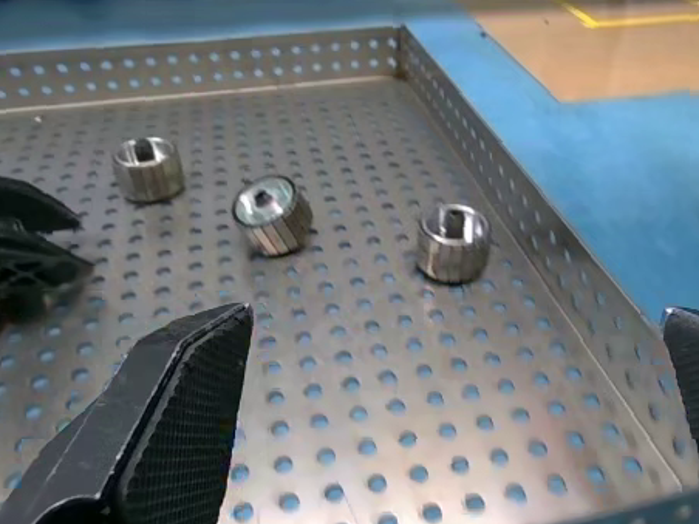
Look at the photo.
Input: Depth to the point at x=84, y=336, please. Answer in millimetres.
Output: 256
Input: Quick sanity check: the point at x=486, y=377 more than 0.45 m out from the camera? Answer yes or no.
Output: No.
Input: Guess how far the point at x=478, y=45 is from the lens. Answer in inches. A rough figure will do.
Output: 21
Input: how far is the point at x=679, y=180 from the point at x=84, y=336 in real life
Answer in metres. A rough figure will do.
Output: 0.33
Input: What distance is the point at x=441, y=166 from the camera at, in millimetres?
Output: 360
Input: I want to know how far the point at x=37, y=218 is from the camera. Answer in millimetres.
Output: 299
